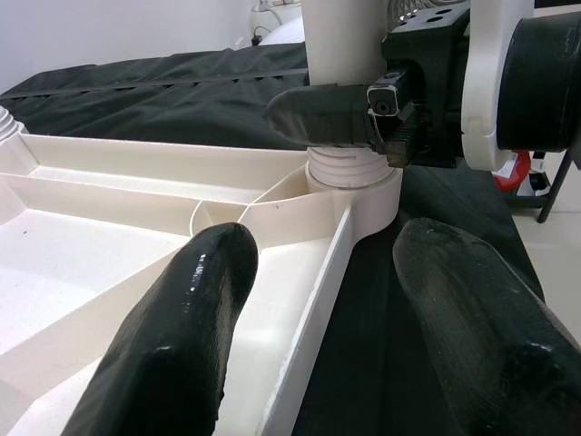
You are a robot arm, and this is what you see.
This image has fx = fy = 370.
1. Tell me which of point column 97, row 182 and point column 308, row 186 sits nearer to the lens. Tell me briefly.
Closer: point column 308, row 186
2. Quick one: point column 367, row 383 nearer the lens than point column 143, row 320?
No.
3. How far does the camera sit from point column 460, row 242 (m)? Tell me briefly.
Point column 460, row 242 sits about 0.076 meters away.
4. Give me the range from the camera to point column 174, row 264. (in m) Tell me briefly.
Around 0.073 meters.
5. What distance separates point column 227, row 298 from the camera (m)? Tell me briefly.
Somewhere near 0.072 meters.
